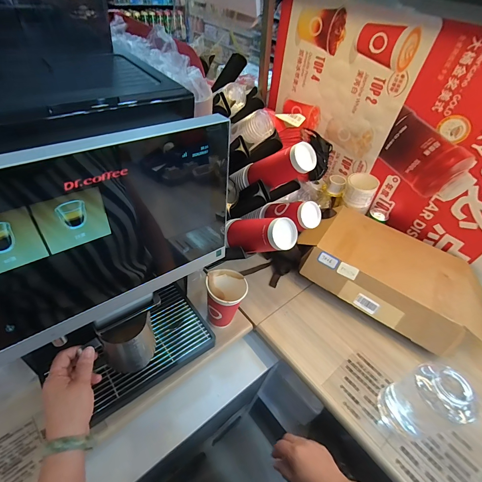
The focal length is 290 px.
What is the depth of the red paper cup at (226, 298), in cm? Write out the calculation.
Opposite edges: (223, 268), (223, 327)
Real span: about 13.2 cm
Apparent span = 327 - 268 = 59 px
Depth = focal length * real span / apparent span = 290 * 13.2 / 59 = 64.9 cm
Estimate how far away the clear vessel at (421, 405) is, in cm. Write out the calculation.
Opposite edges: (376, 403), (477, 403)
Real span: about 18.7 cm
Apparent span = 477 - 376 = 101 px
Depth = focal length * real span / apparent span = 290 * 18.7 / 101 = 53.7 cm
